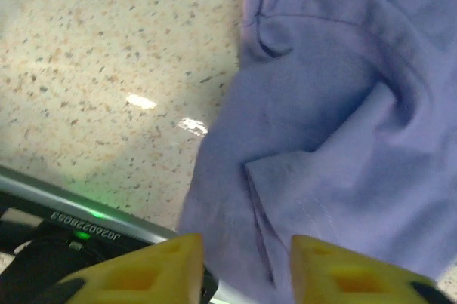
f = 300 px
Q1. left or right for the lavender cloth seen at x=344, y=139
A1. Right

Q2. how much further does the gripper need to advance to be level with the lavender cloth seen at x=344, y=139
(in centimetres)
A2. 8.0 centimeters

